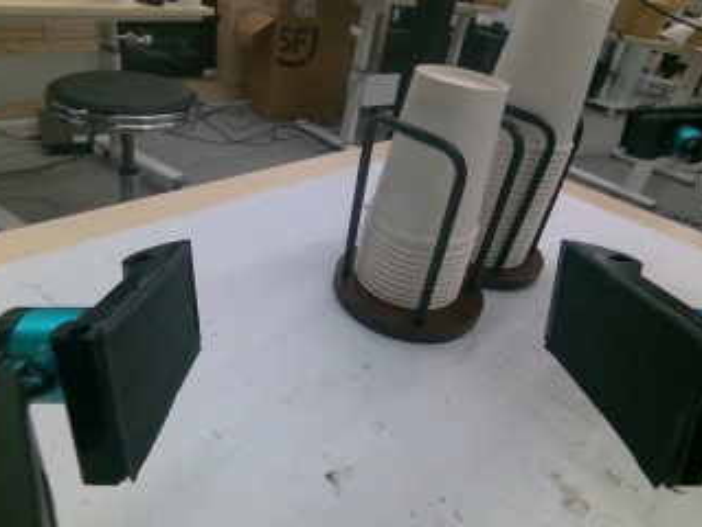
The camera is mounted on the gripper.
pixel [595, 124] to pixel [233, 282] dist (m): 4.2
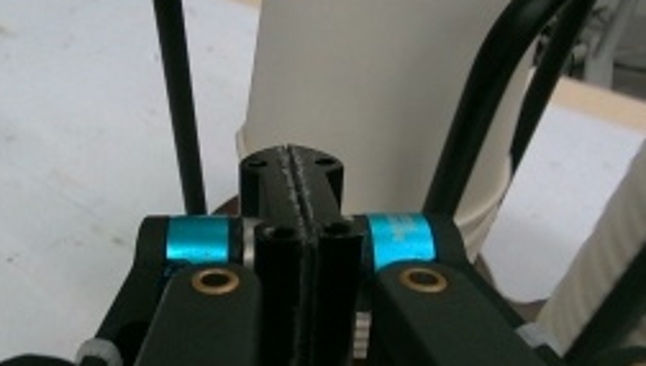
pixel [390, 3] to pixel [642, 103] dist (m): 0.3
